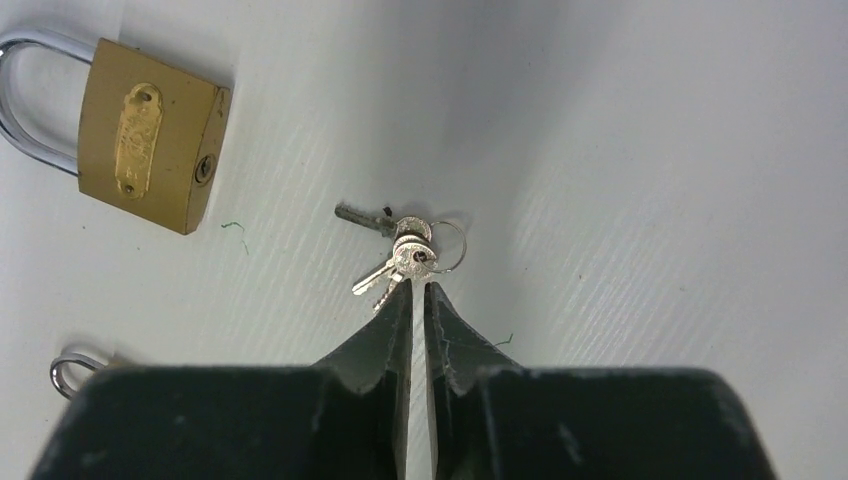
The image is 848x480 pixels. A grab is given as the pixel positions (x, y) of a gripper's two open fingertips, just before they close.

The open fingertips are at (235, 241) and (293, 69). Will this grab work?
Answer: No

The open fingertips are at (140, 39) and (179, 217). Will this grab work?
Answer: No

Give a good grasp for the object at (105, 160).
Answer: [[112, 34], [193, 241]]

